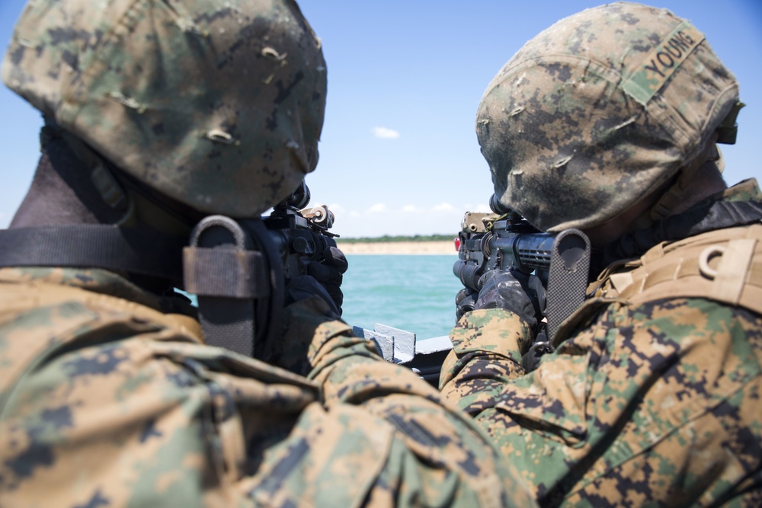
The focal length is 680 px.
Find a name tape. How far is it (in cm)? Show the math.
Location: (662, 62)
Opposite edges: (631, 96), (695, 27)
Apparent size = √((695 − 631)² + (96 − 27)²) = 94 px
Physical size ≈ 10.7 cm
Depth = focal length × physical size / apparent size = 680 × 10.7 / 94 = 77.4 cm
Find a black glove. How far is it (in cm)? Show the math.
Location: (513, 295)
Opposite edges: (479, 282), (544, 306)
Apparent size = √((544 − 479)² + (306 − 282)²) = 69 px
Physical size ≈ 10.8 cm
Depth = focal length × physical size / apparent size = 680 × 10.8 / 69 = 106.4 cm
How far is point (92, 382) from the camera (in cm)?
49.1
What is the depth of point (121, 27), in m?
0.578
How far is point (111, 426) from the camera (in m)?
0.482
